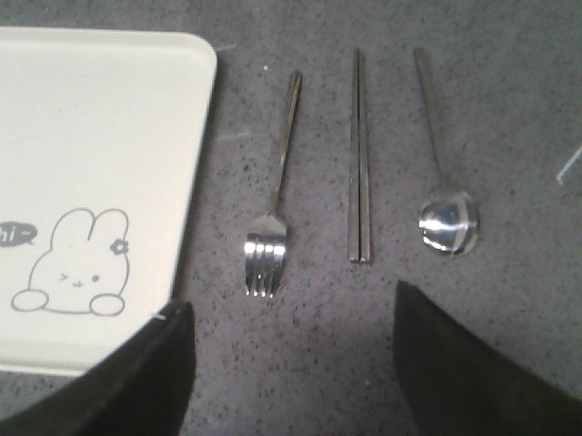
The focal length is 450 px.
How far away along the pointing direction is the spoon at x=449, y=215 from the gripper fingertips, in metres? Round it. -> That'd be 0.17 metres.
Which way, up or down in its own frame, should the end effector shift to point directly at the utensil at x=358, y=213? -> It's down.
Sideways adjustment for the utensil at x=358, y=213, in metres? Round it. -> Probably 0.04 metres right.
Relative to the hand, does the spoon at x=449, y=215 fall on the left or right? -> Going by the photo, right.
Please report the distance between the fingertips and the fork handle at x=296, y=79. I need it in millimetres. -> Something like 269 millimetres.
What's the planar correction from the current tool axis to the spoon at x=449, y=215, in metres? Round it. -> The gripper should go 0.10 metres right and 0.04 metres down.
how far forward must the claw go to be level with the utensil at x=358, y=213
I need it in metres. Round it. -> Roughly 0.17 metres ahead of the tips.
